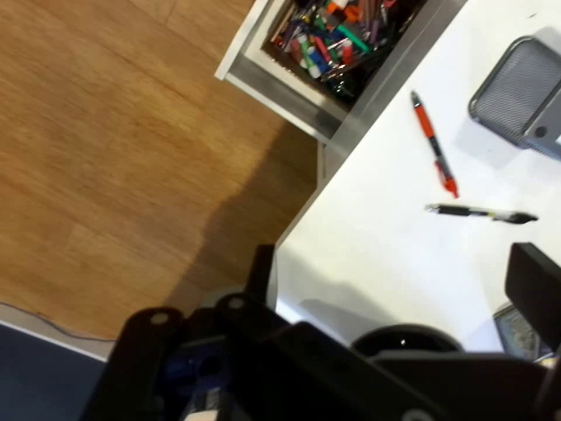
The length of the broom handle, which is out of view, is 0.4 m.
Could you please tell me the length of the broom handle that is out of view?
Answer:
The broom handle is 0.4 m long.
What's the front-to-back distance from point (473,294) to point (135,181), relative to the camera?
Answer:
32.8 inches
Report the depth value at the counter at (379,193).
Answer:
20.7 inches
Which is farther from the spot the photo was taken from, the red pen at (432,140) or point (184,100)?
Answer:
point (184,100)
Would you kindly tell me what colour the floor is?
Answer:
The floor is a warm brown.
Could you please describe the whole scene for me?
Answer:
The view looks down on a white surface with a couple of pens and a grey device with a mesh front lying on it. Next to it, an open drawer is filled with colourful pens and markers, above a wood-look floor. Dark parts that look like the gripper fill much of the bottom edge.
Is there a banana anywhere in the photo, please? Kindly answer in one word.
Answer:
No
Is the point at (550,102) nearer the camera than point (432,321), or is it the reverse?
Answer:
the point at (550,102)
